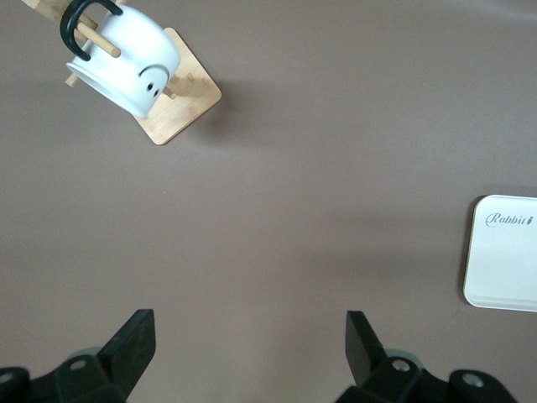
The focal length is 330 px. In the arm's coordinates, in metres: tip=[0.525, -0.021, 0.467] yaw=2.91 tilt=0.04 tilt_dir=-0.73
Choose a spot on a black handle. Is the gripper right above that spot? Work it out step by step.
Black handle: at (65, 28)
Spot straight below the gripper: (275, 220)
Error right in the picture ≈ -0.183 m
Error up in the picture ≈ 0.221 m
Picture right, in the arm's axes = (cos(yaw), sin(yaw)) = (cos(2.91), sin(2.91)) = (-0.973, 0.230)
Picture up, in the arm's axes = (-sin(yaw), cos(yaw)) = (-0.230, -0.973)
Move = error right × picture right + error up × picture up = -0.183 × (-0.973, 0.230) + 0.221 × (-0.230, -0.973) = (0.127, -0.257) m
Target = tip + move = (0.525, -0.021) + (0.127, -0.257) = (0.652, -0.278) m
Distance to move = √(0.127² + (-0.257)²) = 0.287 m
Lined up (within 0.02 m)? 0.287 ≥ 0.02, so no
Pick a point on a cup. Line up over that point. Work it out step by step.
Cup: at (132, 79)
Spot straight below the gripper: (275, 220)
Error right in the picture ≈ -0.134 m
Error up in the picture ≈ 0.182 m
Picture right, in the arm's axes = (cos(yaw), sin(yaw)) = (cos(2.91), sin(2.91)) = (-0.973, 0.230)
Picture up, in the arm's axes = (-sin(yaw), cos(yaw)) = (-0.230, -0.973)
Move = error right × picture right + error up × picture up = -0.134 × (-0.973, 0.230) + 0.182 × (-0.230, -0.973) = (0.089, -0.208) m
Target = tip + move = (0.525, -0.021) + (0.089, -0.208) = (0.614, -0.229) m
Distance to move = √(0.089² + (-0.208)²) = 0.226 m
Lined up before the move (within 0.02 m)? 0.226 ≥ 0.02, so no
